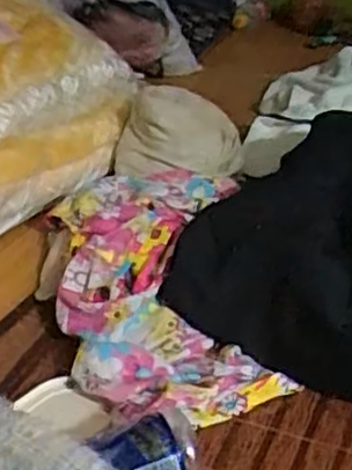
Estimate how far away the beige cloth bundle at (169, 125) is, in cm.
94.9
